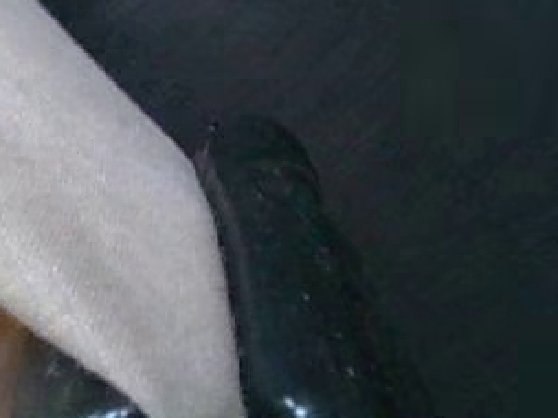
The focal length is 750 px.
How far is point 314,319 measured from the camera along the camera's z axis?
0.058 meters

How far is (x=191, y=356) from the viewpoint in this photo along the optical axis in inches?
2.29

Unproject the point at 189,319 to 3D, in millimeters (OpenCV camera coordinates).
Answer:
(-7, 9, 59)

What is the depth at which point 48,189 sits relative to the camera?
2.34 inches

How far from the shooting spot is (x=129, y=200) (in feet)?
0.205

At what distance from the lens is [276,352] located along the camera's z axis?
5.7 cm

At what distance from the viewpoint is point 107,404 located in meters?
0.055

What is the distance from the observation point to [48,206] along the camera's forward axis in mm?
58

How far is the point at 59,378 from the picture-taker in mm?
56

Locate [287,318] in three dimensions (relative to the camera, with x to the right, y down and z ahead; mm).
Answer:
(0, 9, 58)

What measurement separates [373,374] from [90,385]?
0.071 feet

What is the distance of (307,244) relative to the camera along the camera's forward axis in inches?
2.42

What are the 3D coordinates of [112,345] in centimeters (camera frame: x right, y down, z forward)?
(-1.3, 1.1, 5.6)
